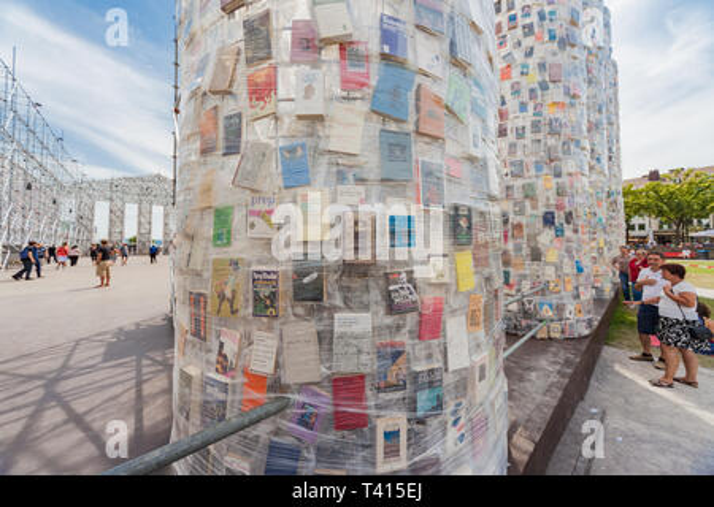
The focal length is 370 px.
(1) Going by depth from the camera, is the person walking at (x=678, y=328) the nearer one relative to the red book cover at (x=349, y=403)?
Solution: no
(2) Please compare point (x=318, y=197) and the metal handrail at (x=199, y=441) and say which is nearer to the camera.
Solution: the metal handrail at (x=199, y=441)
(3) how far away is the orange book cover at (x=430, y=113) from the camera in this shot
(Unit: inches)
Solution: 63.2 inches
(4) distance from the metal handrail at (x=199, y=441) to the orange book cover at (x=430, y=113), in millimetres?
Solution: 1541 millimetres
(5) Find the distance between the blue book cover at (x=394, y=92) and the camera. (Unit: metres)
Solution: 1.528 metres
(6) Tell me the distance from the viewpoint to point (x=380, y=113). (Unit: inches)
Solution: 59.1 inches
